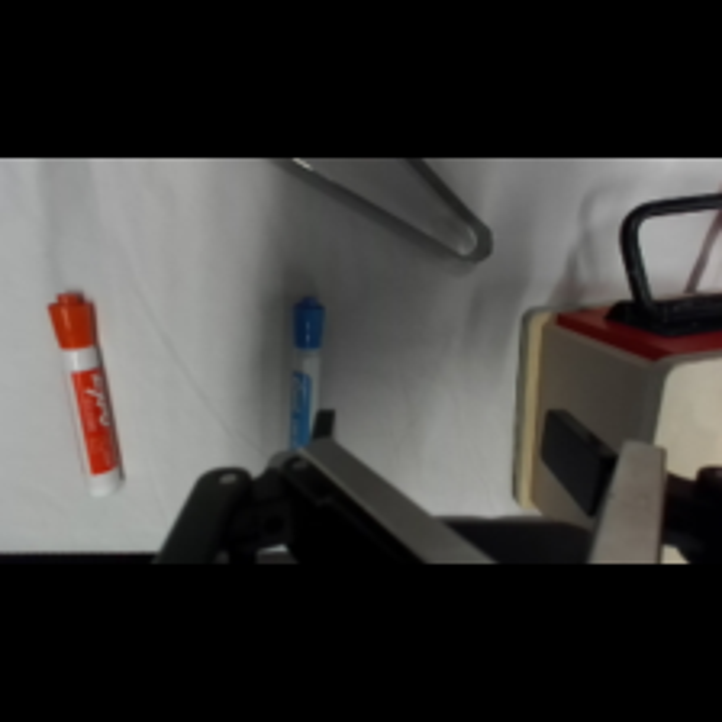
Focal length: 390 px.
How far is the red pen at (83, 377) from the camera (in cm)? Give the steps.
Physical size ≈ 12.4 cm
Edge pixels: (69, 296), (104, 493)
Size in pixels = sqrt((104 - 69)^2 + (493 - 296)^2) = 200 px
Distance from the camera = focal length * physical size / size in pixels = 390 * 12.4 / 200 = 24.2 cm
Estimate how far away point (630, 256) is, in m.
0.203
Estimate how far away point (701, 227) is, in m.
0.255
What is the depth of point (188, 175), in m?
0.205
